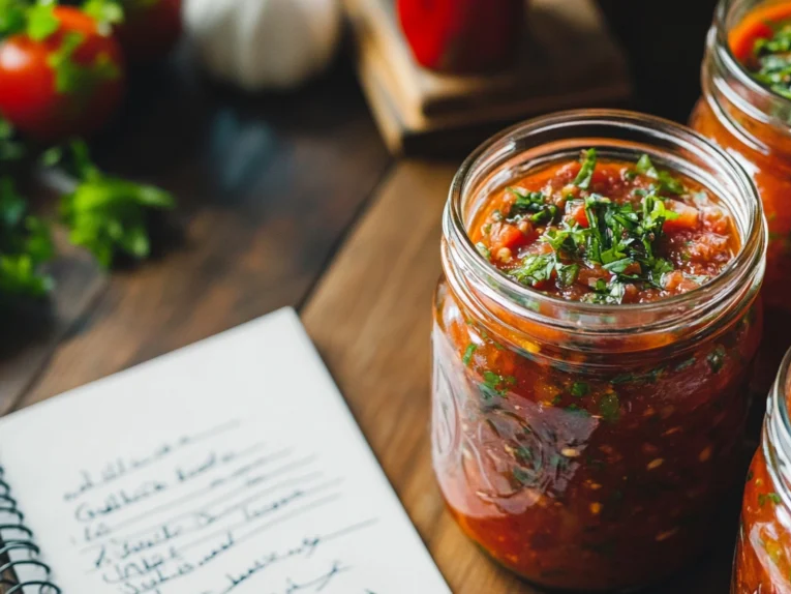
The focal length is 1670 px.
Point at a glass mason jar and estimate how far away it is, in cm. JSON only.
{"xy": [589, 377], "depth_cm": 42.1}
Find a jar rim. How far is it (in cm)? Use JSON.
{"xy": [627, 122], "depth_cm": 46.8}
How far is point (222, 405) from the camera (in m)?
0.519
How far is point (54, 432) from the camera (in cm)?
50.7
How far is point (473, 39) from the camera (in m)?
0.594
